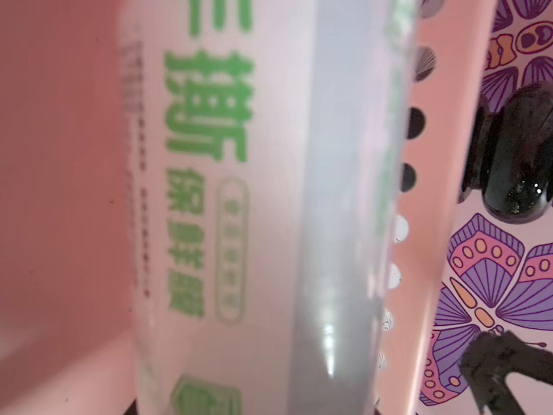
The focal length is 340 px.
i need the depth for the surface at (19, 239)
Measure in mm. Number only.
78
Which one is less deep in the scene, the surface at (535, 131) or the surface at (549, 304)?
surface at (535, 131)
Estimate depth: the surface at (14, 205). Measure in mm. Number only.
76
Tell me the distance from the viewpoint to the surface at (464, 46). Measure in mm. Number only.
90
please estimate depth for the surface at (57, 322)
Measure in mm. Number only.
89
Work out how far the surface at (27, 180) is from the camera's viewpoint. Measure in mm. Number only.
77
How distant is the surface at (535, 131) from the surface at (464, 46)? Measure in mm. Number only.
209
